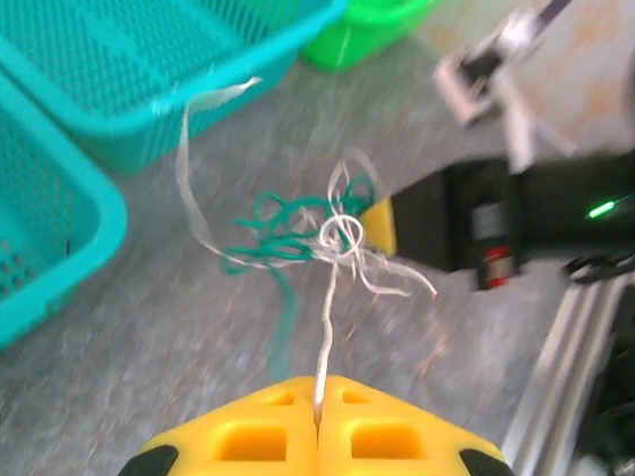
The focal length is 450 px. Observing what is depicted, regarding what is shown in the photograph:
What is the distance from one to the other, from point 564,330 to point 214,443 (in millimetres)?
422

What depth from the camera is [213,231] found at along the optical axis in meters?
0.36

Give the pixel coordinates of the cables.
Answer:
[331,231]

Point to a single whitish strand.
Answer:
(325,323)

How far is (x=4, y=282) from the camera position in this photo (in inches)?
11.53

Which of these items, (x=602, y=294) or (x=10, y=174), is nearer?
(x=10, y=174)

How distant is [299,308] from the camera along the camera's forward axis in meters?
0.35

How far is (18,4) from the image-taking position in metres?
0.41

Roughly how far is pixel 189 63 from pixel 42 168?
8.89 inches

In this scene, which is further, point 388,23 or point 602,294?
point 602,294

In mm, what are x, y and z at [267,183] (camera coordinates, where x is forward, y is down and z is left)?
(397, -48, 45)

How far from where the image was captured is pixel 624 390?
38.0cm

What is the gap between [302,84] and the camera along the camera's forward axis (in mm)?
471

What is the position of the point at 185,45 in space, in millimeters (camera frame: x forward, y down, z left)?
(443, -193, 131)

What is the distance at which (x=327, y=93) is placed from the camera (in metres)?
0.48

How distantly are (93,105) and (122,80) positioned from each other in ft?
0.13

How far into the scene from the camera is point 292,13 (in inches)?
16.12

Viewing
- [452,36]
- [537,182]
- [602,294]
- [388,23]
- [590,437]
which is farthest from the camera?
[452,36]

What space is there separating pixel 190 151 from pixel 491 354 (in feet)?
1.01
